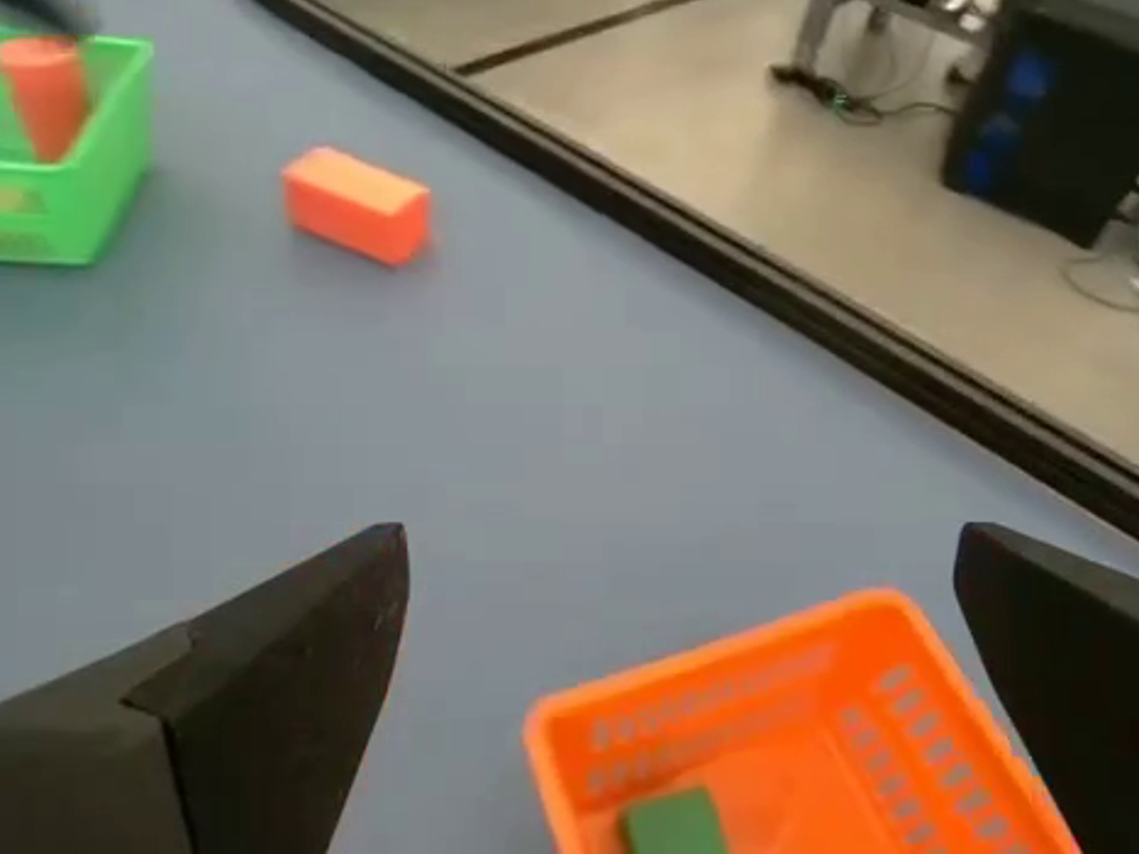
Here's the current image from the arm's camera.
**Would pulling the orange block seen at column 354, row 206 toward the green block seen at column 669, row 821 mean dragging it to the left in the image?**
no

**Rotate this picture by 180°. Which side is the green block seen at column 669, row 821 on relative to the orange block seen at column 354, row 206, right or left?**
left

